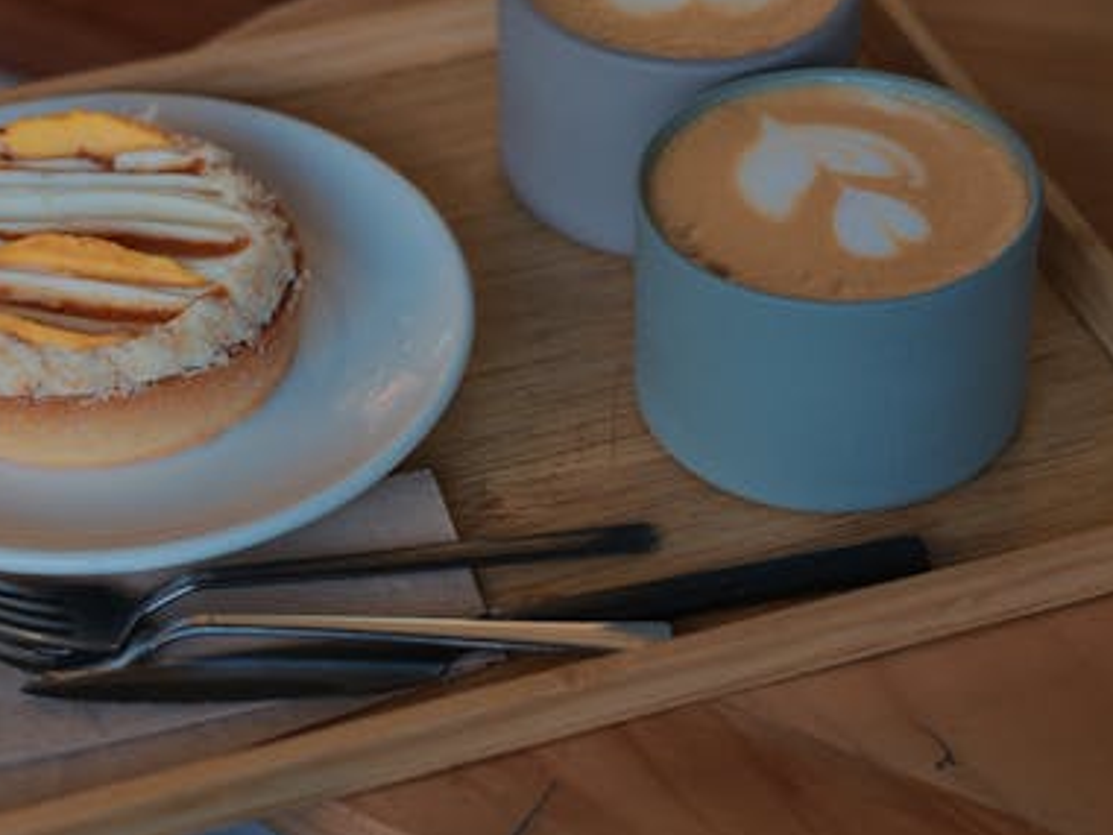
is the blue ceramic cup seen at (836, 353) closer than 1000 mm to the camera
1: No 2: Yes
2
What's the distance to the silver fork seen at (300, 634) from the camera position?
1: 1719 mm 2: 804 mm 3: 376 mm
2
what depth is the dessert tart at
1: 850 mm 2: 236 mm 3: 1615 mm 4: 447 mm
1
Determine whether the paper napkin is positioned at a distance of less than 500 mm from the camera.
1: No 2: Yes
1
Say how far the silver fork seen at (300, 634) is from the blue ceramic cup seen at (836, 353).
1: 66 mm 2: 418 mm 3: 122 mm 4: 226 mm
3
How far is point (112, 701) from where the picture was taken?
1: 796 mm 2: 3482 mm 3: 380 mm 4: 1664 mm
1
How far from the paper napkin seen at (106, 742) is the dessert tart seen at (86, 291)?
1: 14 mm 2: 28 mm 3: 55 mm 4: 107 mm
4
